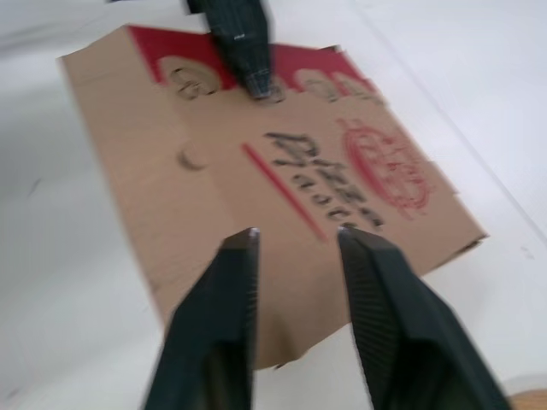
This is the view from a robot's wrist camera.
Operator: So how far away from us is pixel (x=370, y=139) in this picture in cm? A rough figure will do. Answer in JSON.
Robot: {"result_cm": 21}
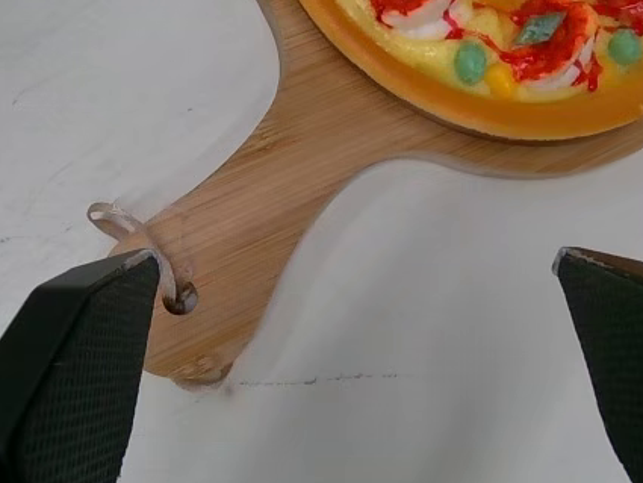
Operator: So how far away from us is pixel (x=52, y=64) in this picture in cm? A rough figure will do. Answer in JSON.
Robot: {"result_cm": 19}
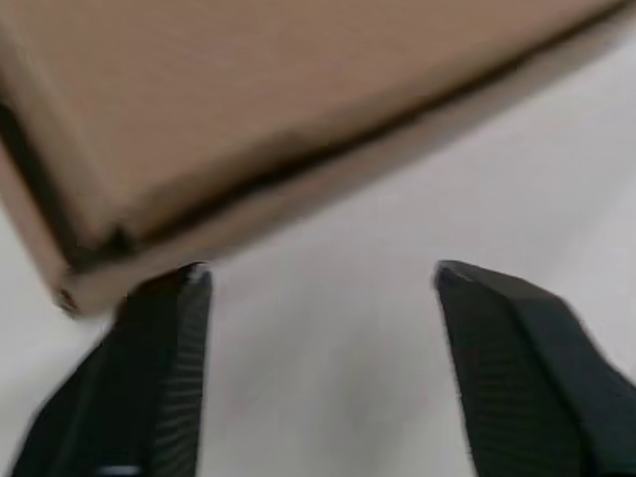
Operator: So how far away from us is pixel (x=96, y=377) in this picture in cm? A rough figure will do. Answer in JSON.
Robot: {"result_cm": 7}
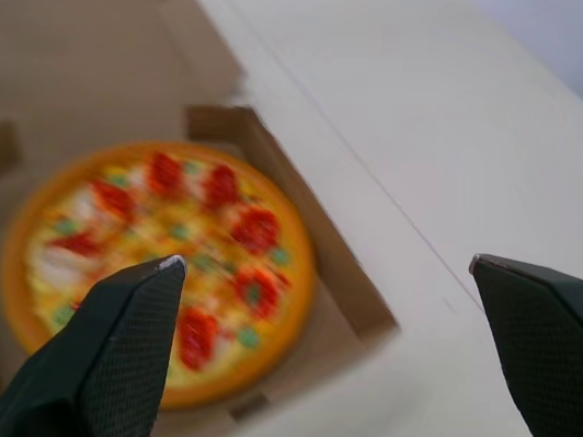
Operator: So how far away from us is pixel (x=179, y=25) in this picture in cm? A rough figure will do. Answer in JSON.
Robot: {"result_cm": 39}
